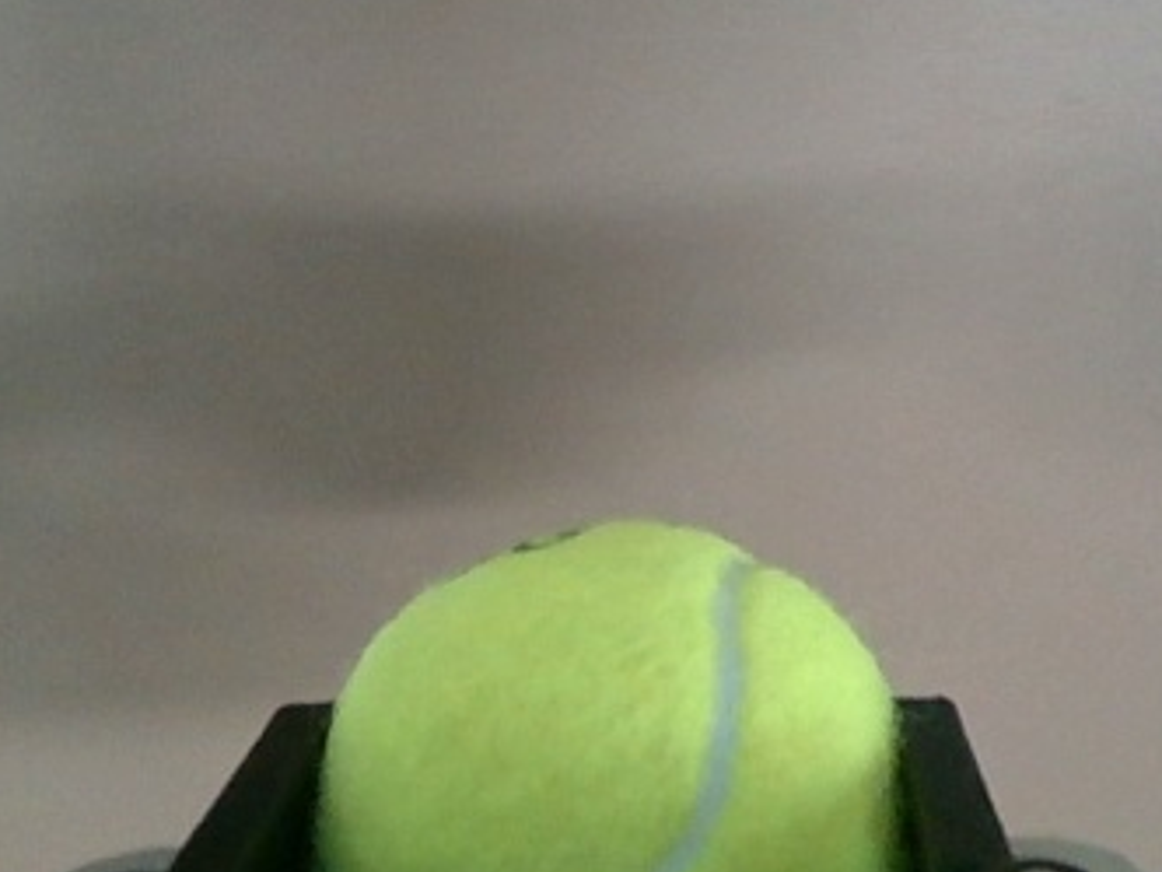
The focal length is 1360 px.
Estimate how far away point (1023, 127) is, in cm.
25.4
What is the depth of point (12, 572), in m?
0.303
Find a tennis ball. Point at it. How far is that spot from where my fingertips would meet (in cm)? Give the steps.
Where the fingertips would meet: at (615, 754), depth ≈ 16.4 cm
Tennis ball: at (607, 824), depth ≈ 12.2 cm
Forward = object depth - fingertip depth = 12.2 - 16.4 = -4.2 cm
Right of the fingertips ≈ 0.2 cm
Down from the fingertips ≈ -0.9 cm
Straight-line distance = √(forward² + right² + down²) = √((-4.2)² + 0.2² + (-0.9)²) = 4.3 cm
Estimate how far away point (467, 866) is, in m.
0.122
